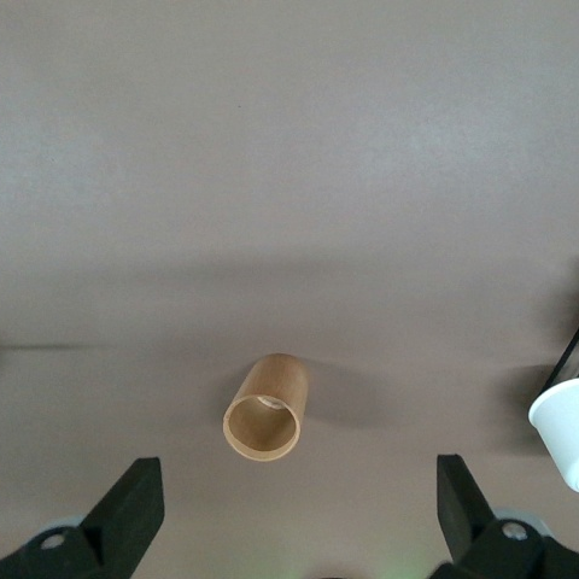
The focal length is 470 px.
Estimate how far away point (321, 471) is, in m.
0.646
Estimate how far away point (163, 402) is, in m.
0.638
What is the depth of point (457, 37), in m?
0.522
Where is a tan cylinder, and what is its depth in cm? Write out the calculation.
Pixel: (263, 416)
Endpoints: (246, 457), (295, 358)
Span in pixels = sqrt((295 - 246)^2 + (457 - 358)^2) = 110 px
Physical span: about 13.7 cm
Distance = focal length * physical span / span in pixels = 470 * 13.7 / 110 = 58.5 cm
